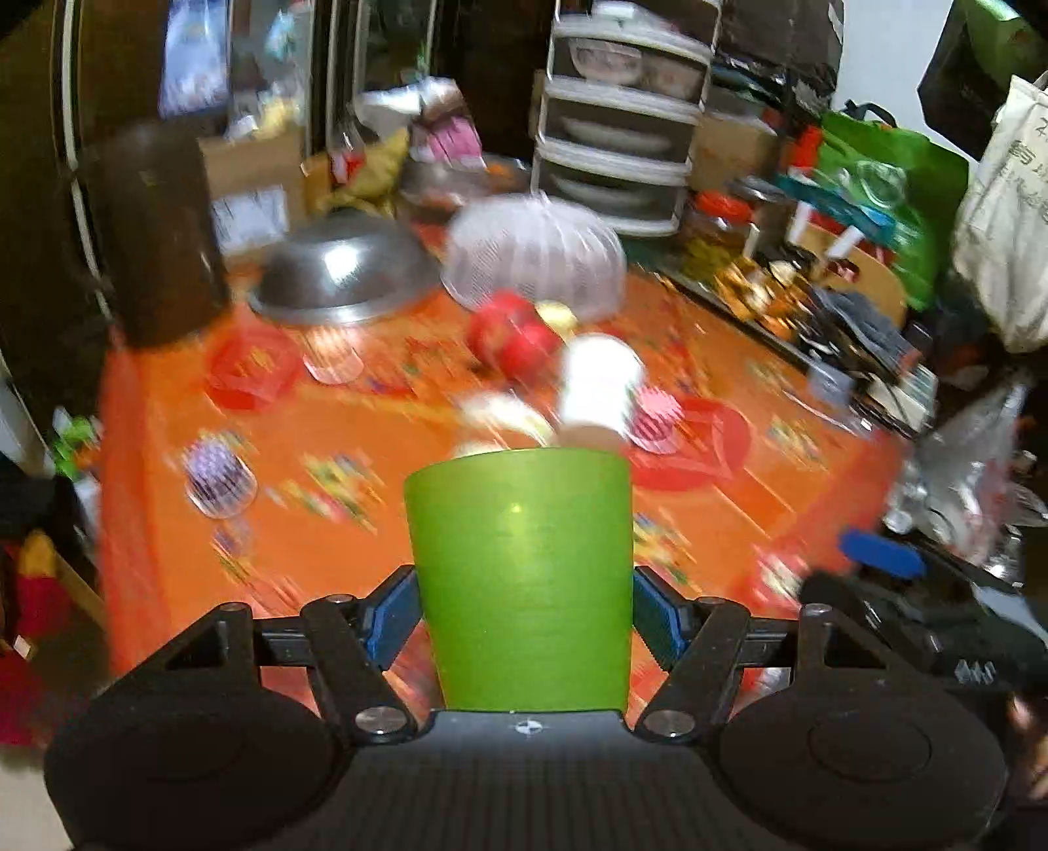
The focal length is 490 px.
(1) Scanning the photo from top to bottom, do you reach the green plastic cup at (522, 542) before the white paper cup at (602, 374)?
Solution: No.
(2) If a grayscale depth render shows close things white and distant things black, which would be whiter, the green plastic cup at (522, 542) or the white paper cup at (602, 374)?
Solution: The green plastic cup.
